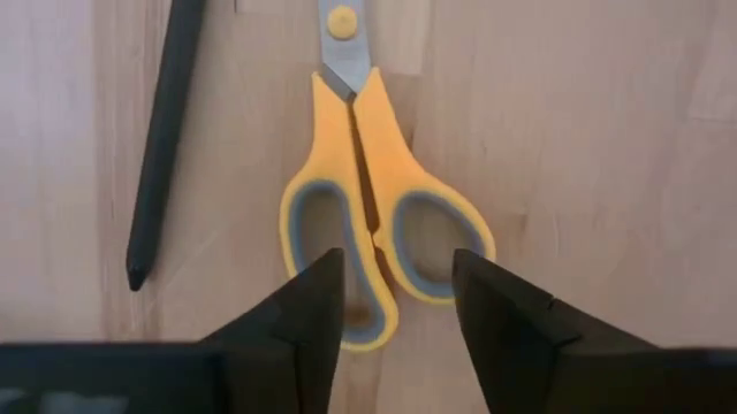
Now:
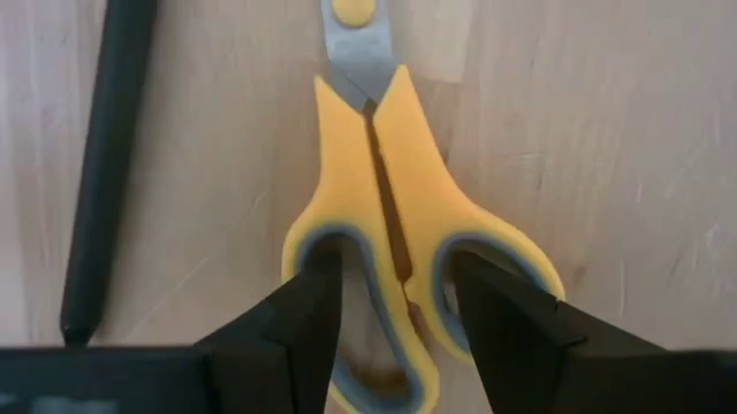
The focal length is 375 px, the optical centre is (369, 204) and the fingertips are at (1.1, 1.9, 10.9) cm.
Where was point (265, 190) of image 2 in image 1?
[275, 164]
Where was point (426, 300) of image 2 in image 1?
[390, 249]
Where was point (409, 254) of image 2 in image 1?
[377, 210]
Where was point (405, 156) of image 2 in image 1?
[375, 133]
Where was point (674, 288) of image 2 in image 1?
[598, 234]
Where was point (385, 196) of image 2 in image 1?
[360, 164]
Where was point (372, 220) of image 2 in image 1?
[349, 181]
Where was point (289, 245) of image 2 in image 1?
[286, 198]
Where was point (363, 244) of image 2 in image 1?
[341, 199]
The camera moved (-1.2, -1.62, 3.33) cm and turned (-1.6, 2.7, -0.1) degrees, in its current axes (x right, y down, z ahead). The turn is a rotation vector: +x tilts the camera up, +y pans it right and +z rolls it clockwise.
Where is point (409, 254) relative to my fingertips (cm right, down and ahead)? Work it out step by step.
In image 1: (377, 210)
Lens distortion: small
With the camera's turn undone = (377, 210) rotated by (1.6, -2.7, 0.1) degrees = (359, 200)
Parallax in y = 200 − 254 = -54 px
Pixels from centre = 200 − 204 = -4 px
Depth = (focal length × move down − pixels from centre × move ahead) / parallax = (375 × (-1.62) − (-4) × 3.33) / (-54) = (-607.5 − (-13.32)) / (-54) = -594.18 / (-54) = 11.0 cm
Right of the camera = (x − centre x) × depth / focal length = (409 − 369) × 11.0 / 375 = 1.2 cm
Down from the camera = (y − centre y) × depth / focal length = (254 − 204) × 11.0 / 375 = 1.5 cm
From the fingertips = (right, down, depth) − fingertips = (1.2, 1.5, 11.0) − (1.1, 1.9, 10.9) = (0.1, -0.4, 0.1) cm
Between the fingers? yes
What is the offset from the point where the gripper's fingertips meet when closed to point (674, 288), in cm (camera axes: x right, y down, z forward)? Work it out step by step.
In image 1: (598, 234)
Lens distortion: small
With the camera's turn undone = (598, 234) rotated by (1.6, -2.7, 0.1) degrees = (574, 223)
Parallax in x = 574 − 674 = -100 px
Pixels from centre = 574 − 369 = 205 px
Depth = (focal length × move right − pixels from centre × move ahead) / parallax = (375 × (-1.2) − 205 × 3.33) / (-100) = (-450 − 682.65) / (-100) = -1132.65 / (-100) = 11.3 cm
Right of the camera = (x − centre x) × depth / focal length = (674 − 369) × 11.3 / 375 = 9.2 cm
Down from the camera = (y − centre y) × depth / focal length = (288 − 204) × 11.3 / 375 = 2.5 cm
From the fingertips = (right, down, depth) − fingertips = (9.2, 2.5, 11.3) − (1.1, 1.9, 10.9) = (8.1, 0.6, 0.4) cm
Between the fingers? no
